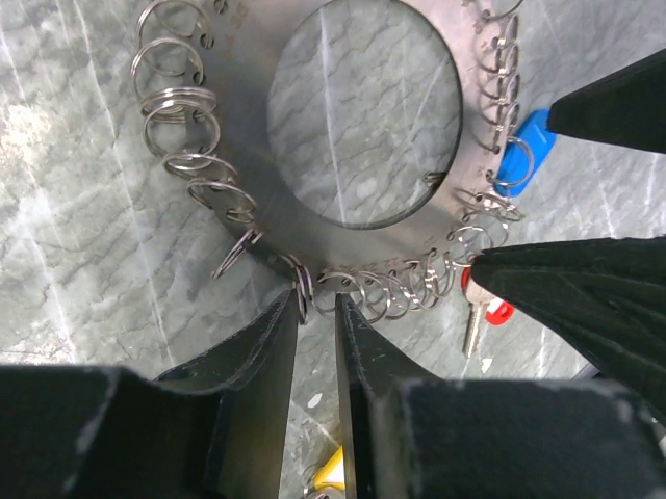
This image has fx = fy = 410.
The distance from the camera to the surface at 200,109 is 5 in.
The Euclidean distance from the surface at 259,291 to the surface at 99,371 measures 5 in.
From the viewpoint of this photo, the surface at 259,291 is 6 in away.
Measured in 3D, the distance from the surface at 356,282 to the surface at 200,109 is 4 in.
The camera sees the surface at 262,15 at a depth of 5 in.
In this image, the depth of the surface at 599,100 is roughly 6 in.
